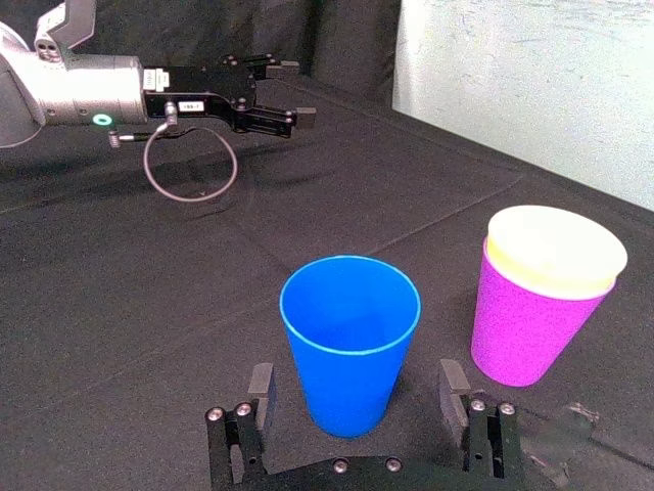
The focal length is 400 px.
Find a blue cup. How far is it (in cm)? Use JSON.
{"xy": [351, 307], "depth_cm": 22.5}
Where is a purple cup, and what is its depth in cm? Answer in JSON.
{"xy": [525, 327], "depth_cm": 20.2}
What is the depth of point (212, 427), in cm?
14.9
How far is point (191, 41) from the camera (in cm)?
72.7
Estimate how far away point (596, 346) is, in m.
0.27
